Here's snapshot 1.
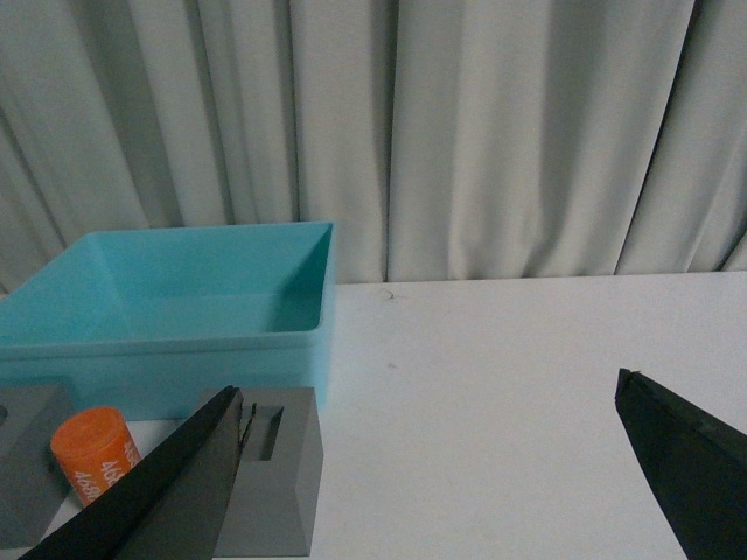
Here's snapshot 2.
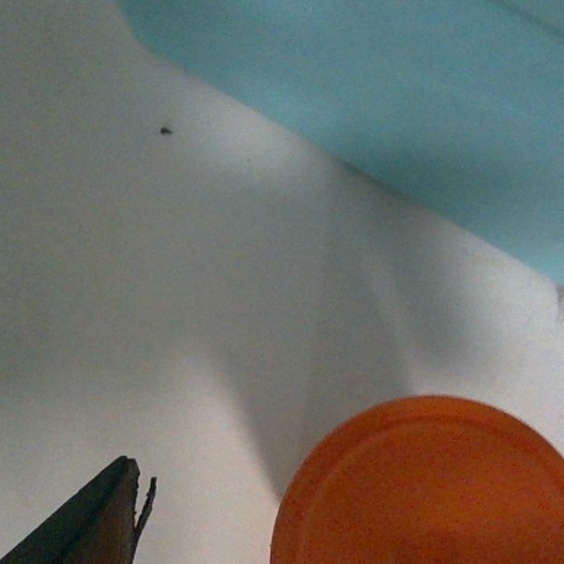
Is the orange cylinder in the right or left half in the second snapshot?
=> Right.
